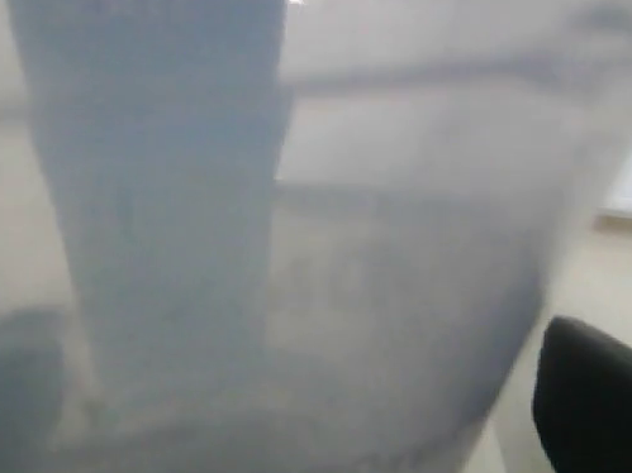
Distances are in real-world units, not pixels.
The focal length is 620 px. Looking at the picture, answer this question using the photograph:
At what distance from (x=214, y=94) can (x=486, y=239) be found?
0.420ft

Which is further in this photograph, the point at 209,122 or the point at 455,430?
the point at 209,122

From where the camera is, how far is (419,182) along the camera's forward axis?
0.191 m

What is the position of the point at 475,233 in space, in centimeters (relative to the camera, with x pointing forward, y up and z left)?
(17.6, 0.1, -4.5)

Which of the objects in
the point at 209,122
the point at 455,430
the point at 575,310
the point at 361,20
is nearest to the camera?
the point at 455,430

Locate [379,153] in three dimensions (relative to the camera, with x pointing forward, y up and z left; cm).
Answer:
(20.2, 2.7, -2.1)

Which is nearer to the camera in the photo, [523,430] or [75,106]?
[523,430]

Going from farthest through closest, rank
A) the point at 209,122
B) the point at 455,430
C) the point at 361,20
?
the point at 361,20
the point at 209,122
the point at 455,430

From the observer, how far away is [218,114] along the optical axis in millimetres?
238

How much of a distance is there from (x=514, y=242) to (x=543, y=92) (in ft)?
0.384

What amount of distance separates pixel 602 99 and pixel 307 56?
0.127 meters

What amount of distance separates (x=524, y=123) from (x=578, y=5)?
125mm

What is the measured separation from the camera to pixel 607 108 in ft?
0.844

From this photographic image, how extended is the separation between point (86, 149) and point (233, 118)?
0.180ft

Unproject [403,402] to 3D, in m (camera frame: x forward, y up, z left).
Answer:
(0.135, -0.035, -0.019)

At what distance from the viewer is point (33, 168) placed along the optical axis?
21.4 centimetres

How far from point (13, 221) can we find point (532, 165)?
0.582 feet

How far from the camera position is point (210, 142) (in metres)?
0.202

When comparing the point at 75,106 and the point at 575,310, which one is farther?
the point at 75,106

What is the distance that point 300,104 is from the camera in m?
0.248

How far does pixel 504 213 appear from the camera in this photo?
0.184 metres

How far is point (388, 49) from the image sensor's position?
0.288 metres

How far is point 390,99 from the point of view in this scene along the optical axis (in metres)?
0.256
